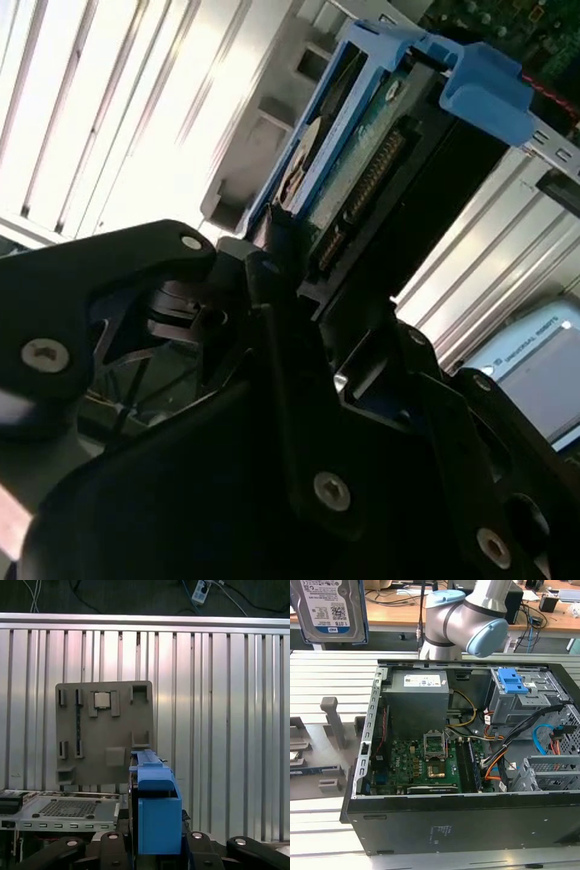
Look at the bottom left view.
Of the two, the grey fixture plate near column 105, row 732 and the spot at pixel column 147, row 848, the farther is the grey fixture plate near column 105, row 732.
The direct distance between the spot at pixel column 282, row 773 and the grey fixture plate near column 105, row 732 works out to 15.7in.
Given the spot at pixel column 21, row 739 and the spot at pixel column 103, row 817, the farther one from the lens is the spot at pixel column 21, row 739.
